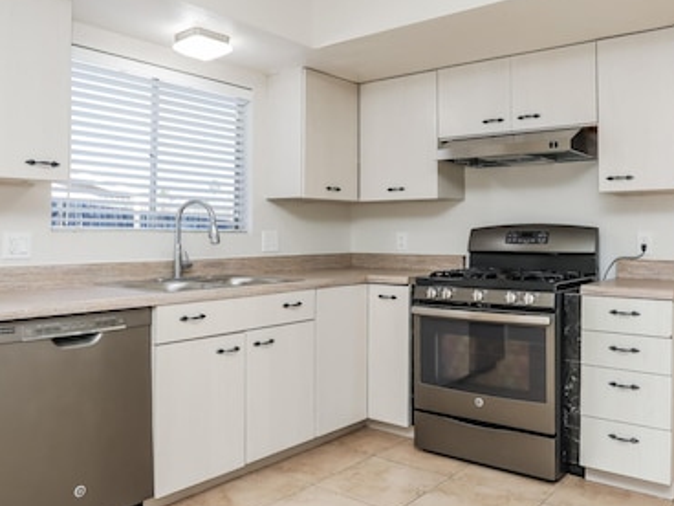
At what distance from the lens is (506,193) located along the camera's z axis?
11.7 ft

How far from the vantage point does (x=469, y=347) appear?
117 inches

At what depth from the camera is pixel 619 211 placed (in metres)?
3.14

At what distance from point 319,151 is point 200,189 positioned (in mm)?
728

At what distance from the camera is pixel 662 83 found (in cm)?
274

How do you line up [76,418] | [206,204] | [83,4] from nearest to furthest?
[76,418]
[83,4]
[206,204]

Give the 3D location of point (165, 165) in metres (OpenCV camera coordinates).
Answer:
(-0.89, -0.46, 3.29)

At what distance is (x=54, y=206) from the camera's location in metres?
2.83

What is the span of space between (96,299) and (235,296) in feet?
2.10

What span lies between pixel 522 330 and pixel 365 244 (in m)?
1.67

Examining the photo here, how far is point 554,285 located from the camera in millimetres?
2700

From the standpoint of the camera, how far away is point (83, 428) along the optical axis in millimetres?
2223

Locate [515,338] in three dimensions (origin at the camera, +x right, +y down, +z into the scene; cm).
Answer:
(84, 40, 281)

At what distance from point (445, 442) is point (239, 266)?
151 centimetres

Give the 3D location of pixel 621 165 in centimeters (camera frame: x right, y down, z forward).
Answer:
(138, -42, 285)

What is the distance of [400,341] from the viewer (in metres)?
3.29

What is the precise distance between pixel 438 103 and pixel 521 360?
5.16ft

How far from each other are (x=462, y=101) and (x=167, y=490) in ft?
8.07

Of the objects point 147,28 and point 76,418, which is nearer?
point 76,418

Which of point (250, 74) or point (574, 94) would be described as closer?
point (574, 94)

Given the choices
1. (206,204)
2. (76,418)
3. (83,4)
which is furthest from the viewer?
(206,204)

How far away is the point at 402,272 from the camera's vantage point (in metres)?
3.93

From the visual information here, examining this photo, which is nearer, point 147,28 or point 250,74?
point 147,28
